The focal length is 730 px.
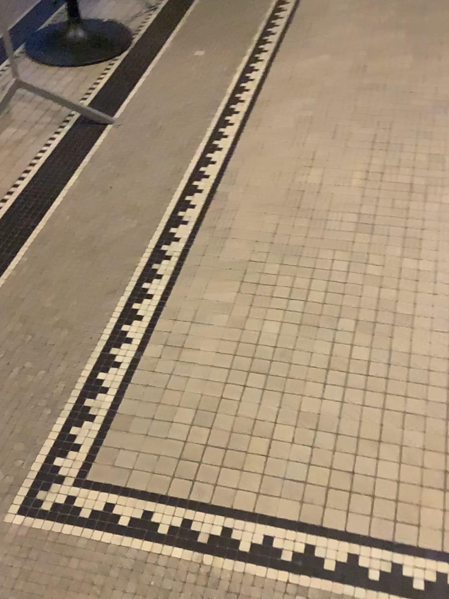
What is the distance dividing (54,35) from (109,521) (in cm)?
231

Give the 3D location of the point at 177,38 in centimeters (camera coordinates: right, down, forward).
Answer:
(-19, -106, 300)

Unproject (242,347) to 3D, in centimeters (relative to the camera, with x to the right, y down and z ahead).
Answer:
(4, 11, 170)

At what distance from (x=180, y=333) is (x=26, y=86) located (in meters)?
1.35

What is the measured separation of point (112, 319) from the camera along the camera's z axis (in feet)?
5.85

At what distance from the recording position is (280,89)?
8.65 ft

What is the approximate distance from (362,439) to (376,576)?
0.30 metres

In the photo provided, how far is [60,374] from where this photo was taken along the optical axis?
5.41 feet

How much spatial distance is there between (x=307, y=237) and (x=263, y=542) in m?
0.92

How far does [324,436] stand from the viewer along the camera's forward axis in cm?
150

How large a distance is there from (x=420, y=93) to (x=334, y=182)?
646 mm

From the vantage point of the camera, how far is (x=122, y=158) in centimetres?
234

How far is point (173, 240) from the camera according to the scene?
2.01 meters

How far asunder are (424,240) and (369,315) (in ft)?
1.12

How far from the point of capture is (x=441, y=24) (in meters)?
2.99

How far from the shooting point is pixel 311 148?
2329 millimetres

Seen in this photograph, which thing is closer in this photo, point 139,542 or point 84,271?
point 139,542

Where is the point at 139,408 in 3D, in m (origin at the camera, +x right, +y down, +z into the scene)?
(-0.18, 0.24, 1.57)

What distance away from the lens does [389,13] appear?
10.1ft
